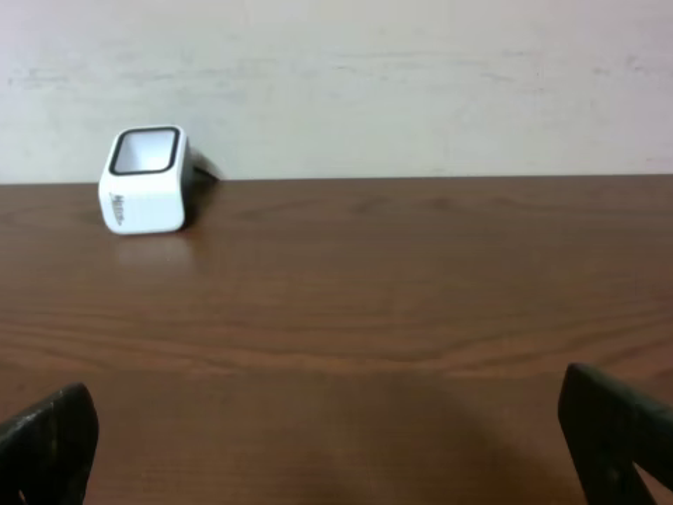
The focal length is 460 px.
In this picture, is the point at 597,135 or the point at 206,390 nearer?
the point at 206,390

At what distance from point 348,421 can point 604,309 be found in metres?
0.232

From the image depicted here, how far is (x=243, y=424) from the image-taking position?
0.283 m

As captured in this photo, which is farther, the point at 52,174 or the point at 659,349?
the point at 52,174

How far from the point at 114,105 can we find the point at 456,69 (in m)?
0.420

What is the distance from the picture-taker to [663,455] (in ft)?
0.217

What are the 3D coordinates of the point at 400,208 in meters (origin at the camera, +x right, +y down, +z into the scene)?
(0.072, -0.051, 0.525)

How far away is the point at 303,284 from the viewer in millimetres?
408

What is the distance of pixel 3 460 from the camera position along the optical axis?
0.064 meters

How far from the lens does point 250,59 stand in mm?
526

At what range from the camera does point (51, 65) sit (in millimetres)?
538

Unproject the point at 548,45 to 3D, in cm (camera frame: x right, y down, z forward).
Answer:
(23.3, -22.7, 50.5)

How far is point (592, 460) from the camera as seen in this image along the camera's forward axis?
8.5 cm

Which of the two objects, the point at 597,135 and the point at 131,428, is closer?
the point at 131,428

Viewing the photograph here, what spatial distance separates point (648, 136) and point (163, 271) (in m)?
0.575

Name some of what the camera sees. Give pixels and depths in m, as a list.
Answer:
- pale wall [433, 70]: 0.524 m
- scanner [146, 180]: 0.460 m

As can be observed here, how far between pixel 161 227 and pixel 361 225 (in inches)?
8.44

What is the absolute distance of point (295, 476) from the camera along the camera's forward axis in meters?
0.253
